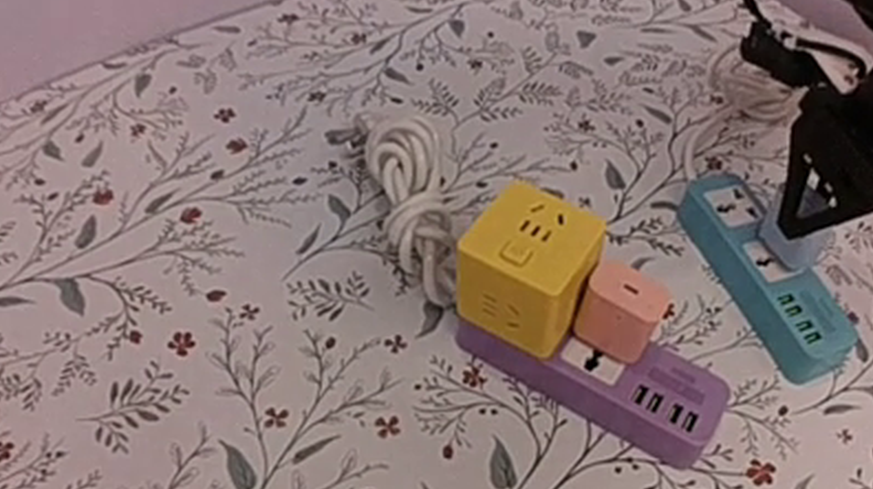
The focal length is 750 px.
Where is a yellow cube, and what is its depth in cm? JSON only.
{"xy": [527, 256], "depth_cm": 37.0}
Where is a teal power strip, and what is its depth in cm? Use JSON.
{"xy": [792, 311], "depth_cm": 45.1}
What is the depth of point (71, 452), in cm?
37.1
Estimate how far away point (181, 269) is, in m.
0.46
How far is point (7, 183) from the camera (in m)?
0.48
